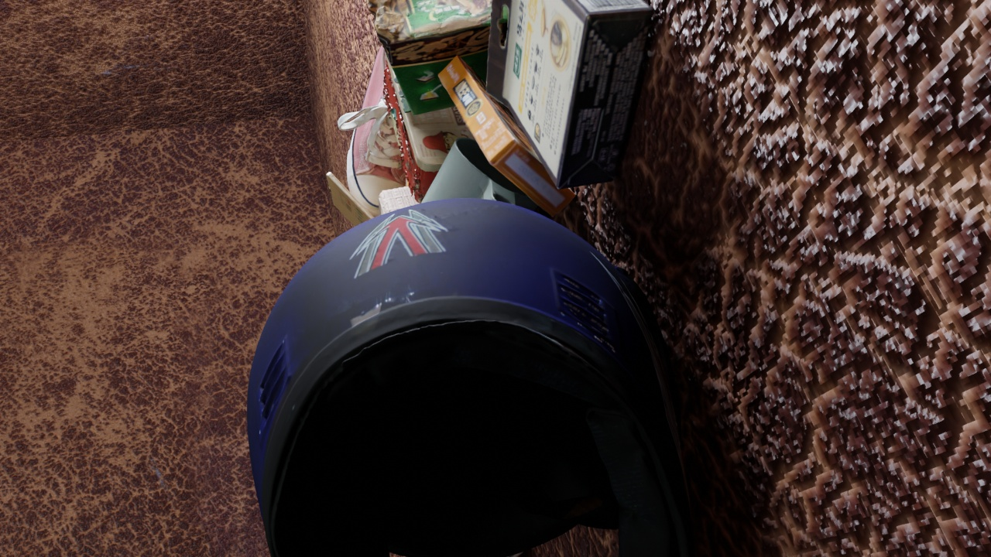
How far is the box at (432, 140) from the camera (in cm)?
71.8
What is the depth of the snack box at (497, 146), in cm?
55.5
